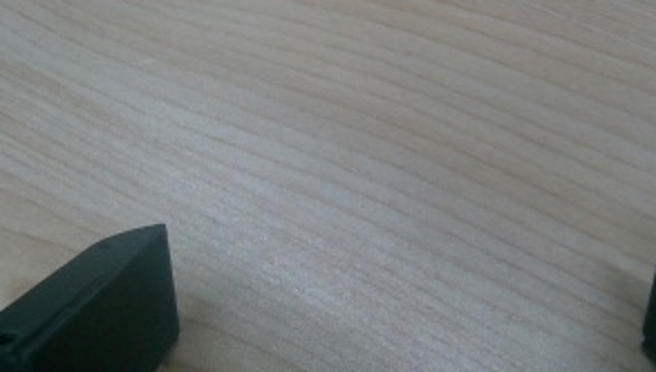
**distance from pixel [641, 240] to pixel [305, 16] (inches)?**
4 in

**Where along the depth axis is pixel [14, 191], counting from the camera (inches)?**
5 in

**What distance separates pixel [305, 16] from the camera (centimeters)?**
14 cm

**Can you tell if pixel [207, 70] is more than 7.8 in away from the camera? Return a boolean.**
false

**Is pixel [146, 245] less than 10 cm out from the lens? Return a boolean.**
true

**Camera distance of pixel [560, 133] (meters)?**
0.11 m

